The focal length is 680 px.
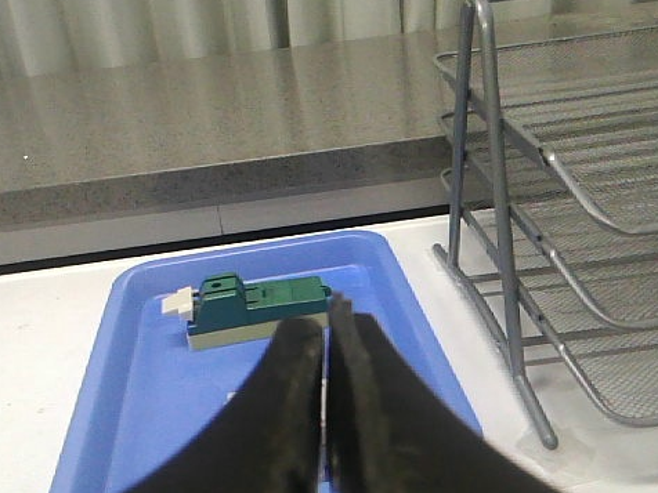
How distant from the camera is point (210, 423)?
0.084 m

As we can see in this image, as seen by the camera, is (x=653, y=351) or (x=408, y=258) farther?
(x=408, y=258)

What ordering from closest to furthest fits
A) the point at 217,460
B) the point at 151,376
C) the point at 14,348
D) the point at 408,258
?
the point at 217,460
the point at 151,376
the point at 14,348
the point at 408,258

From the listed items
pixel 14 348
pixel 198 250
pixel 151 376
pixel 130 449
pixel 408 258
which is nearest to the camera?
pixel 130 449

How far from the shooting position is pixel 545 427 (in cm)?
45.0

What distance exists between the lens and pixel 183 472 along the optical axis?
0.072 m

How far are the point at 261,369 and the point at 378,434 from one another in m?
0.025

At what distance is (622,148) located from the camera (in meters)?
0.503

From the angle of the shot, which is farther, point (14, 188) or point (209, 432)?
point (14, 188)

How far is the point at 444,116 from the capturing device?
76.2 centimetres

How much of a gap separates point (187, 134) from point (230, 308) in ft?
1.091

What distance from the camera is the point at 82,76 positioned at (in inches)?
48.11

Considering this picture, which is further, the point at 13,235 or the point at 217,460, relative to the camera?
the point at 13,235

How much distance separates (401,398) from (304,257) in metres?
0.588

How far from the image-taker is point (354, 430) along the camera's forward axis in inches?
3.45

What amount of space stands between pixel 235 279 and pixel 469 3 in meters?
0.292

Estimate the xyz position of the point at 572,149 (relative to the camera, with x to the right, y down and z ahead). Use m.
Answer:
(0.181, -0.072, 0.504)

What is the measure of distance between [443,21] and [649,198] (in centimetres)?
92.3

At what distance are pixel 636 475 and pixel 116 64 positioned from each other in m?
1.118

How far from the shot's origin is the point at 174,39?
1261 millimetres

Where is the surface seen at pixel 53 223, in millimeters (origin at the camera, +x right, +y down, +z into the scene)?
(-297, -26, 730)

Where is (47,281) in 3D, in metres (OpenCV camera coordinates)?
(-0.298, 0.036, 0.724)

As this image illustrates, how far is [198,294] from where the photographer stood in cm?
58.7
